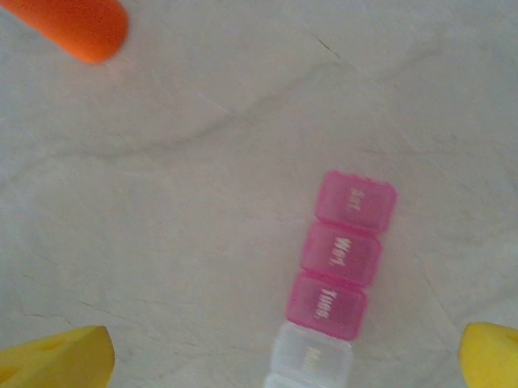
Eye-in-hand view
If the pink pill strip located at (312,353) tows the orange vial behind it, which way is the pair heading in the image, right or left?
Right
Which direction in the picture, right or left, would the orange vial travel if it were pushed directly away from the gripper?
Left
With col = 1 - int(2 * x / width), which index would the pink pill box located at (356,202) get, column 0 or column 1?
Column 0
